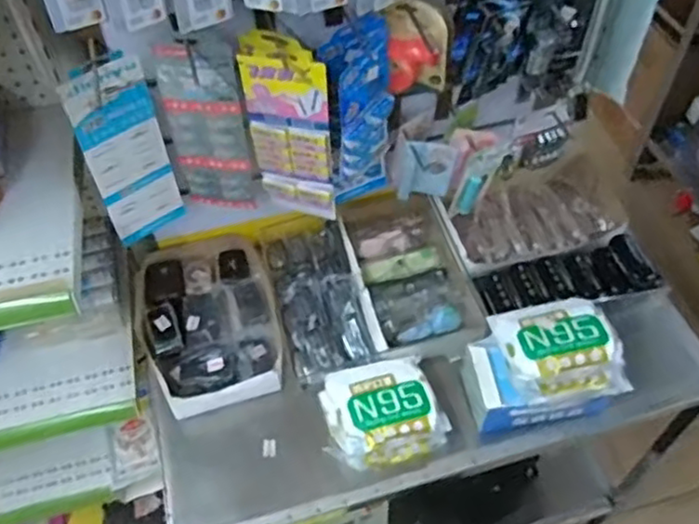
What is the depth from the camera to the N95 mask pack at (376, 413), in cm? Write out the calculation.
Edge pixels: (325, 449), (450, 424)
Physical size parallel to the image plane ≈ 17.4 cm
Apparent size = sqrt((450 - 325)^2 + (449 - 424)^2) = 127 px
Focal length ≈ 670 px
Depth = focal length * physical size / apparent size = 670 * 17.4 / 127 = 91.8 cm
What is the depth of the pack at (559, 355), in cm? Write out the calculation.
Edge pixels: (508, 364), (621, 340)
Physical size parallel to the image plane ≈ 15.2 cm
Apparent size = sqrt((621 - 508)^2 + (364 - 340)^2) = 116 px
Depth = focal length * physical size / apparent size = 670 * 15.2 / 116 = 87.8 cm
